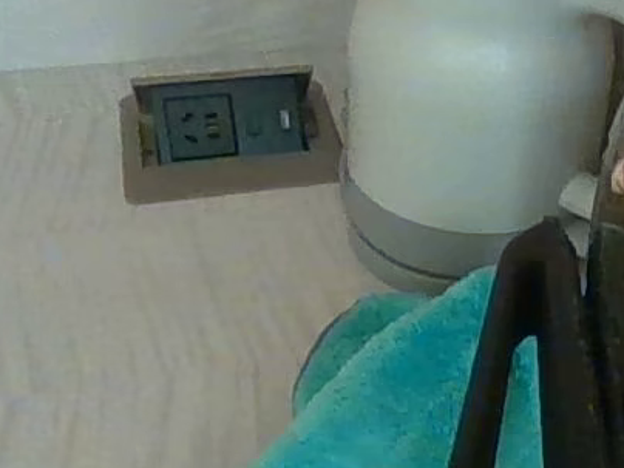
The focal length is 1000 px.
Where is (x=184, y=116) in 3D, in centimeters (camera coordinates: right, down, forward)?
(-7.8, -7.4, 66.9)

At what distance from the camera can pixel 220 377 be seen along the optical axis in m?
0.518

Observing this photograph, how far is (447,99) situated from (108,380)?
0.718 ft

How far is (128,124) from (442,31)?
296 mm

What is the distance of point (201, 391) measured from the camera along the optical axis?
511 mm

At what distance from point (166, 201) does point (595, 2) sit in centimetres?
30.1

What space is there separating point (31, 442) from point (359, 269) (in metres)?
0.195

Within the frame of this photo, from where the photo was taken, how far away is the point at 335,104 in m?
0.711

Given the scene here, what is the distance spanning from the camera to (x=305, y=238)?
601 mm

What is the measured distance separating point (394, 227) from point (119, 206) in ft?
0.611

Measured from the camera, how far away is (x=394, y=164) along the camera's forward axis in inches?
20.42

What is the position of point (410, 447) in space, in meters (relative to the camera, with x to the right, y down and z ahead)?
(0.040, 0.087, 0.399)

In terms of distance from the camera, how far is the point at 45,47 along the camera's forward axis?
0.755 metres

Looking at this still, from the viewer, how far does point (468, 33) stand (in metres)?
0.462

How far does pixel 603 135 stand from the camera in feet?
1.669

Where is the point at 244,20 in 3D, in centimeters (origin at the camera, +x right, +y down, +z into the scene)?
(-4.5, -15.4, 75.8)

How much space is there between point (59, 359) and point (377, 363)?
0.638ft

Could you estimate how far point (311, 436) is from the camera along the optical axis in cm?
41.3
